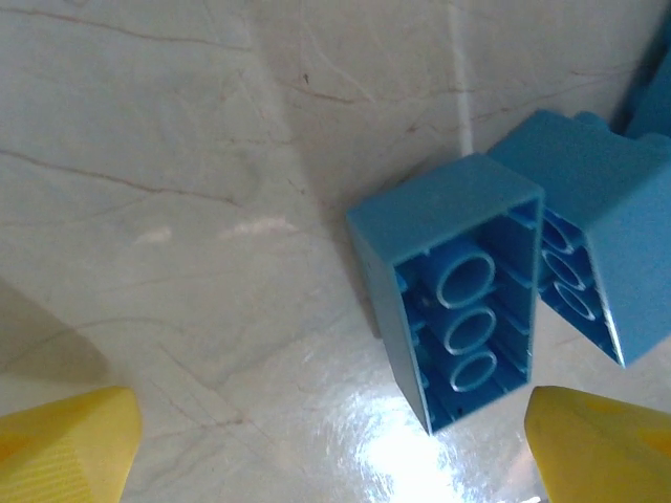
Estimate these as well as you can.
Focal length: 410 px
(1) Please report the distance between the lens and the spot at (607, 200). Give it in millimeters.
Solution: 71 millimeters.
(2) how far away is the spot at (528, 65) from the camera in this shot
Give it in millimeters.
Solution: 85 millimeters.
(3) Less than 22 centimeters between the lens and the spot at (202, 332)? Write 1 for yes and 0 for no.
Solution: 1
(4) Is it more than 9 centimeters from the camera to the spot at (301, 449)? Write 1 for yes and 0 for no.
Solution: 1
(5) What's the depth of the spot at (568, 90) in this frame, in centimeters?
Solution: 9.2 centimeters.
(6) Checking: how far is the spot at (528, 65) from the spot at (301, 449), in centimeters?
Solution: 12.4 centimeters.
